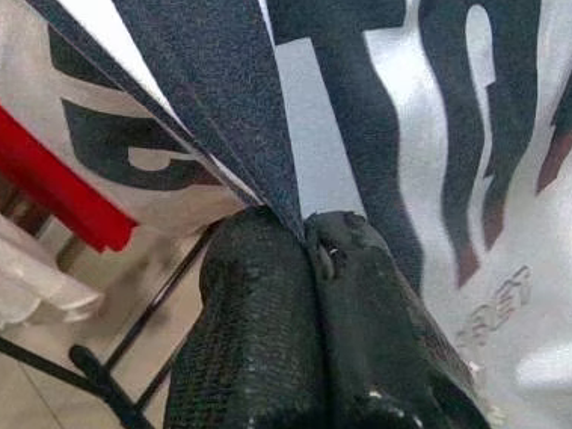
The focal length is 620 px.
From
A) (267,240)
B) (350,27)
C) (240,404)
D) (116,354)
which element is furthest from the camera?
(116,354)

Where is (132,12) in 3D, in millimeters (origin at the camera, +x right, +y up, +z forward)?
(-22, 29, 86)

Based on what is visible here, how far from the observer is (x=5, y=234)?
2.644 ft

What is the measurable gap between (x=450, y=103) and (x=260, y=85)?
103 millimetres

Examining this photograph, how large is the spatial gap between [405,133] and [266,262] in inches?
4.04

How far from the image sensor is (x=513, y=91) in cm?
19.9

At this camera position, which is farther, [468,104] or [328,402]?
[468,104]

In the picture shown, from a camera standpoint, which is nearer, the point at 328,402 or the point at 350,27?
the point at 328,402

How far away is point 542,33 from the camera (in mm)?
194

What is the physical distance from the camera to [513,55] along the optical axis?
19.2cm

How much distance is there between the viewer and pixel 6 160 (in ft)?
2.856

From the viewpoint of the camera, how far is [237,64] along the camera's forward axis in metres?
0.088

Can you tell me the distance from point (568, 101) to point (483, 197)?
0.165 feet

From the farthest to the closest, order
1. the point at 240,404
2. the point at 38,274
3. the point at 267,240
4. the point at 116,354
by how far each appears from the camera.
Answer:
the point at 116,354 → the point at 38,274 → the point at 267,240 → the point at 240,404

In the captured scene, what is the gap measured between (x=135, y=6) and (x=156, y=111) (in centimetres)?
1.5

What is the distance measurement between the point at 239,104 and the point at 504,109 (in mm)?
137

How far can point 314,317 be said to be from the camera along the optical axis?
0.233ft

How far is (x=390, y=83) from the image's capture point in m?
0.160

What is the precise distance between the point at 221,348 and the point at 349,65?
0.335 ft

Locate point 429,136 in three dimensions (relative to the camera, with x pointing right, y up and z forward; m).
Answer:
(0.040, 0.022, 0.175)

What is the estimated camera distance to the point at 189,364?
0.066 metres

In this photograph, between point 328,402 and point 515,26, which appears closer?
point 328,402

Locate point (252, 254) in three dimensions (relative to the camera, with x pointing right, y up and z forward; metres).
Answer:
(-0.004, -0.005, 0.076)
